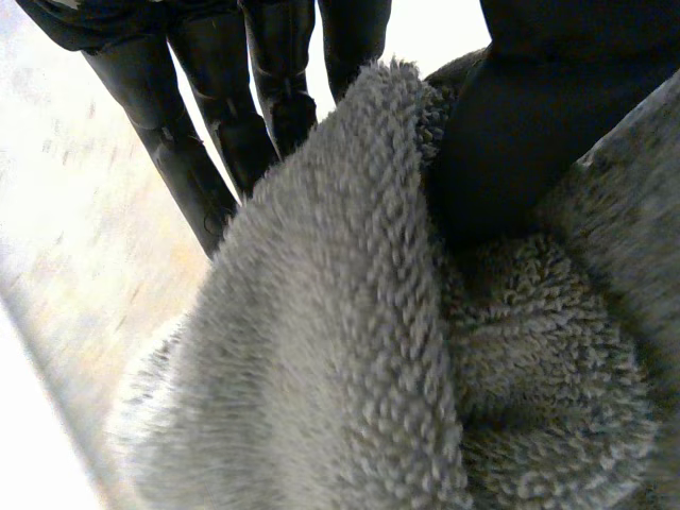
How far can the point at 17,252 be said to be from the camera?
21.69 inches

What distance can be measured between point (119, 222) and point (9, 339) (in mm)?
194

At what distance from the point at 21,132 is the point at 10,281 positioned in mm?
224

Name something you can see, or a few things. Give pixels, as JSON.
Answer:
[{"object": "grey fleecy cloth", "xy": [320, 352]}]

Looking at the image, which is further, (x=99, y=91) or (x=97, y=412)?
(x=99, y=91)

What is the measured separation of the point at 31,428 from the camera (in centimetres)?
47.3

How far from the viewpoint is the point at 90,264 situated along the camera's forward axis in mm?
549

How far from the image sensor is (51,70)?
631 millimetres

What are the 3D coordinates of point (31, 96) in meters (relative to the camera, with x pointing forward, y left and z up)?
(0.617, 0.463, 0.243)

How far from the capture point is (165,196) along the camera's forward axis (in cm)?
57.9

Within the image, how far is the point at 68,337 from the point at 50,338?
0.88 inches

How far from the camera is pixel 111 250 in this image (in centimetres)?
55.4

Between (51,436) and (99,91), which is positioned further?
(99,91)

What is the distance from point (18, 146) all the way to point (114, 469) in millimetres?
467

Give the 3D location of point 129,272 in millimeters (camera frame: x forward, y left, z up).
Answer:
(547, 279, -18)

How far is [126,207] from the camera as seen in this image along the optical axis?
572 millimetres

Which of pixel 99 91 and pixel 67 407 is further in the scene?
pixel 99 91

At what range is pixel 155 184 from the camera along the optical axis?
22.95 inches
